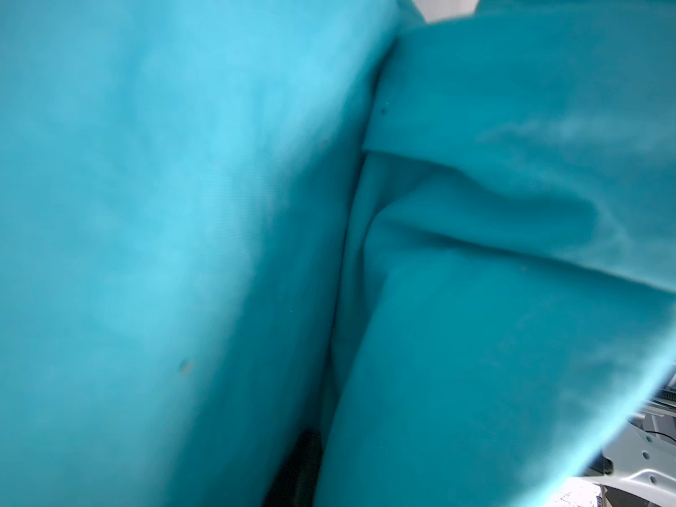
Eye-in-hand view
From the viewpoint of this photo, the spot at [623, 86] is 0.048 metres away.
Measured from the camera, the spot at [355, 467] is 0.070 metres away.
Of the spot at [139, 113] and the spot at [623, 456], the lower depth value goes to the spot at [139, 113].
